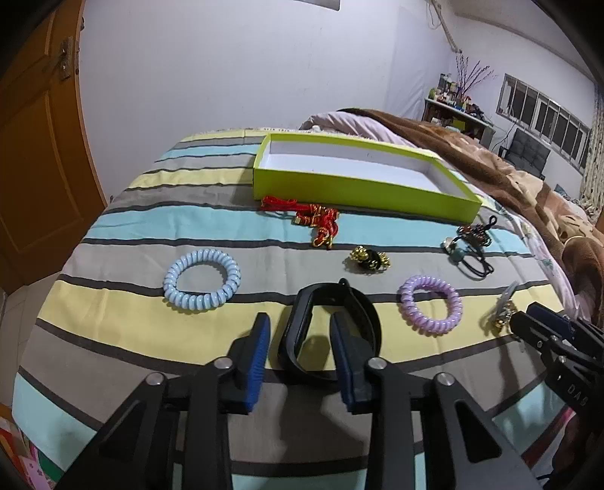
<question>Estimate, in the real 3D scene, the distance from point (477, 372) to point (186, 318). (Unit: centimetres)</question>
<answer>19.6cm.</answer>
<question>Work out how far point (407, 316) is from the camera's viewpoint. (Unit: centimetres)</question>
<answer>14.2cm.</answer>
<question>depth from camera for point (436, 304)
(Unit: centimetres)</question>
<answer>15.0cm.</answer>
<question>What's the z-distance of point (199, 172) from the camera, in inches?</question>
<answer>10.6in.</answer>
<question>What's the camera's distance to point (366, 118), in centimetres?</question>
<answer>62.7cm.</answer>
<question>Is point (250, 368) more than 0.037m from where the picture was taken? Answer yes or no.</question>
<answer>Yes.</answer>
